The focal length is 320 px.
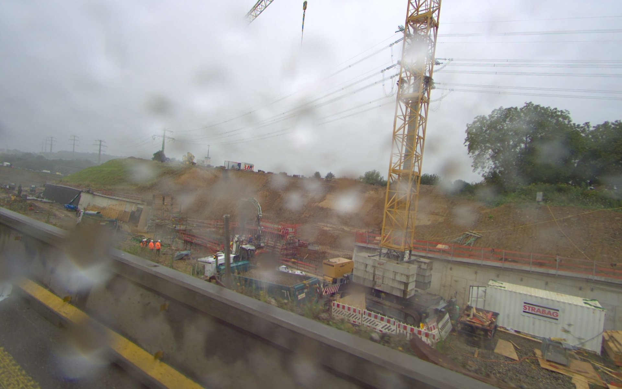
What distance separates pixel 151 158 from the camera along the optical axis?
8.26 ft

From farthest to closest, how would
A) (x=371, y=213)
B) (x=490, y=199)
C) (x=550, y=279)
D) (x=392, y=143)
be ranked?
1. (x=371, y=213)
2. (x=490, y=199)
3. (x=550, y=279)
4. (x=392, y=143)

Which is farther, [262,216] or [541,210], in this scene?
[541,210]

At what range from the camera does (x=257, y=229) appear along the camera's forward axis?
115 inches

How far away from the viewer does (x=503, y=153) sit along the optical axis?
4884cm

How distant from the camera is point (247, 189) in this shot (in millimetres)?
2960

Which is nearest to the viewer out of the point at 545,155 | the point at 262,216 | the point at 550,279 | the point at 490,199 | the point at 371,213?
the point at 262,216

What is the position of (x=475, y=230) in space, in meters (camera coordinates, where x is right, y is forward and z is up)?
(17.76, 34.77, -2.87)

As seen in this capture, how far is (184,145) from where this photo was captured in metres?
2.57

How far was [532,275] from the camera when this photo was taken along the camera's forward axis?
26.7m

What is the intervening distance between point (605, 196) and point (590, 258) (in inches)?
461

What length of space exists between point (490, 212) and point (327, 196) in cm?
3724

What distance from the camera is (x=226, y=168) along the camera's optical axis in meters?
2.75

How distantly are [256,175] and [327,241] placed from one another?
4973 cm

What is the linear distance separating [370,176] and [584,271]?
5599 centimetres

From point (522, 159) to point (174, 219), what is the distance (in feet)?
201

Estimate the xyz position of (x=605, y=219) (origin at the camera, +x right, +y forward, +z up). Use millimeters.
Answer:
(29192, 31810, -1541)

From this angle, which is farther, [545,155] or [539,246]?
[545,155]

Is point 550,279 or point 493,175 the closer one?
point 550,279

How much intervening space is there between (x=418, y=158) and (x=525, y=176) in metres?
34.2

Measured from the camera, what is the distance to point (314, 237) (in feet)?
177

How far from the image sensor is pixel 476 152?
1889 inches

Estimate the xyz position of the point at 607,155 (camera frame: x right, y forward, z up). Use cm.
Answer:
(3922, 4250, 608)
